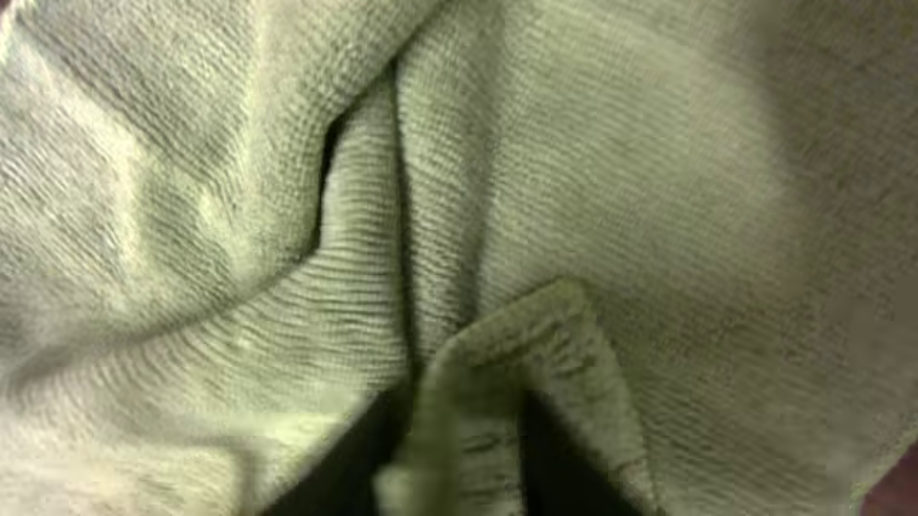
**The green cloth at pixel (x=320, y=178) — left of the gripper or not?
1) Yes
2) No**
1

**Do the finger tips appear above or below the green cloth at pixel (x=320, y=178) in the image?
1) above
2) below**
2

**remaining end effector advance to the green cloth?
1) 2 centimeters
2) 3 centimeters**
2

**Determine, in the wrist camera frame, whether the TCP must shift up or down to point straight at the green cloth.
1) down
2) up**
2

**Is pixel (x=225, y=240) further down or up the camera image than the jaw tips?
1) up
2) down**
1

